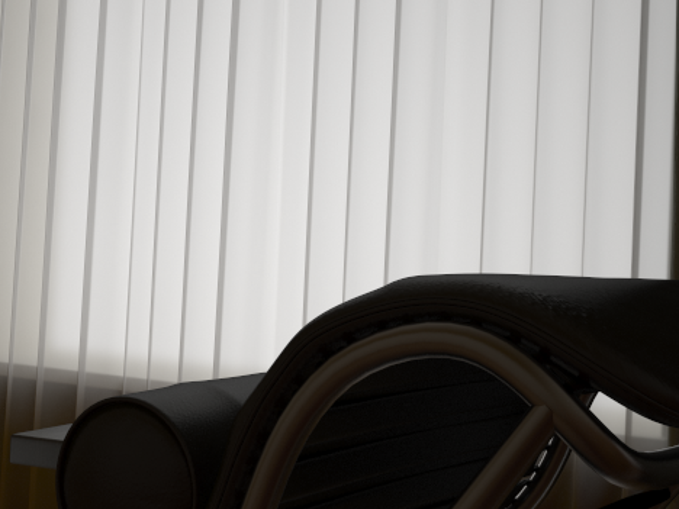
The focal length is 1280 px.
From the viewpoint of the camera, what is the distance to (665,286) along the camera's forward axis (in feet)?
3.39

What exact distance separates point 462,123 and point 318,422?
1.98m

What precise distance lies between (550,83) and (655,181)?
30 cm

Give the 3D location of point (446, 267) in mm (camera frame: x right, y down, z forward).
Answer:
(229, 28, 2805)

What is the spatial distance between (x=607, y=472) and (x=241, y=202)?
235cm

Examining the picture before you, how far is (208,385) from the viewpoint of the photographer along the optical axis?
0.97m

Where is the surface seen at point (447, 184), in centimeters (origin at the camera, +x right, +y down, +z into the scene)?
(23, -15, 280)

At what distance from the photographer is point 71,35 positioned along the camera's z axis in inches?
131

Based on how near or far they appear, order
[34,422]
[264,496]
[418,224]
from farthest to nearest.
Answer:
[34,422] > [418,224] > [264,496]

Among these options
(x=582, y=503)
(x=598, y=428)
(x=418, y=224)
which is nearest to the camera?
(x=598, y=428)

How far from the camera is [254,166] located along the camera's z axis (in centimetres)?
302

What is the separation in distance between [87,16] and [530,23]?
1230 millimetres

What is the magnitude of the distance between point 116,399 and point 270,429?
129mm

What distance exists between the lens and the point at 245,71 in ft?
9.98

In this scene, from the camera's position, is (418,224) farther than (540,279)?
Yes

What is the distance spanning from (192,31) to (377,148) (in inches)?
24.1

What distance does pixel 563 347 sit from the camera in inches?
29.1

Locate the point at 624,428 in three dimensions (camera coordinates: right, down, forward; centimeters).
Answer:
(56, 35, 261)

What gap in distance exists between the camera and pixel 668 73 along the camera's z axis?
8.36 feet

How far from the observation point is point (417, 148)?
2.82 m

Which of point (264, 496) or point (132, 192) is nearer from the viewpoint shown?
point (264, 496)

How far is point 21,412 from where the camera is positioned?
3385mm

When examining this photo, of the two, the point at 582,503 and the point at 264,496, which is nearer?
the point at 264,496
